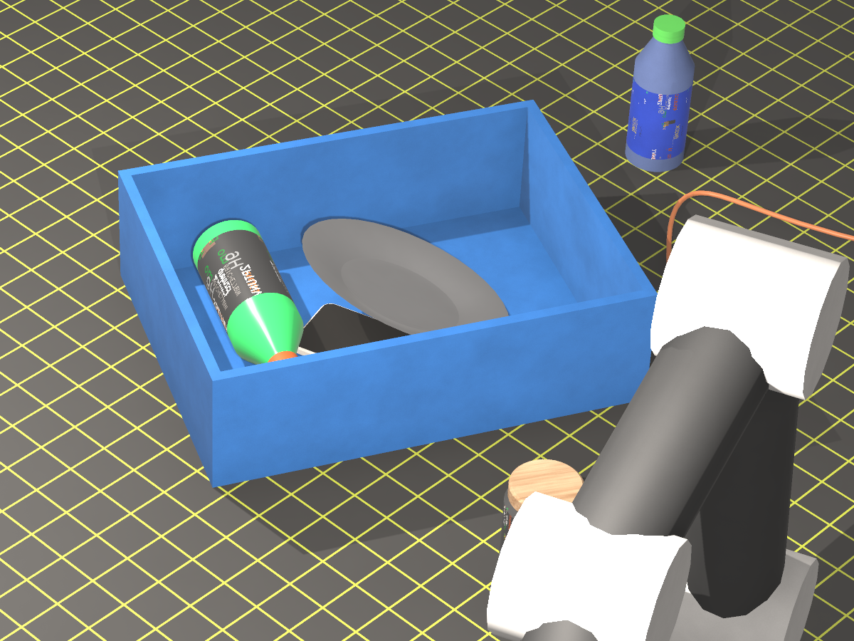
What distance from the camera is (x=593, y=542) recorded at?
195.1 centimetres

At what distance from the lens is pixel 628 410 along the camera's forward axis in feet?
6.569

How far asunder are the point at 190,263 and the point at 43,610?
45.6cm

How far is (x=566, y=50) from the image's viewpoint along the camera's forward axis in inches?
121.86

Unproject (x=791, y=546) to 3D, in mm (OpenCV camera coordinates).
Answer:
(307, 191, 2544)

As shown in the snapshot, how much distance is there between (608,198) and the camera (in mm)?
2905

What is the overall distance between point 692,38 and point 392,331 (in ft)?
1.934

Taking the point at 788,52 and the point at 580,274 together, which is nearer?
the point at 580,274

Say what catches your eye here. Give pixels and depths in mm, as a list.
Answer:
- bottle [248, 293]: 2665 mm

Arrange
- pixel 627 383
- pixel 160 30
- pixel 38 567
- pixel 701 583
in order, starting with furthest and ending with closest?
1. pixel 160 30
2. pixel 627 383
3. pixel 38 567
4. pixel 701 583

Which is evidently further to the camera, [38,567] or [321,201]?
[321,201]

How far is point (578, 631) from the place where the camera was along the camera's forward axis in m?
1.943

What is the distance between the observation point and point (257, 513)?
8.351ft

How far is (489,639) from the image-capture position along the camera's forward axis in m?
2.444

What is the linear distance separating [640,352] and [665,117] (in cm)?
34.4

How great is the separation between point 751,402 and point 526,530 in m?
0.174

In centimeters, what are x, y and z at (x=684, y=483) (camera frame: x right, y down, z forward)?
(16.9, 10.6, 197.1)

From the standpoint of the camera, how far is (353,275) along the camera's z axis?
107.10 inches
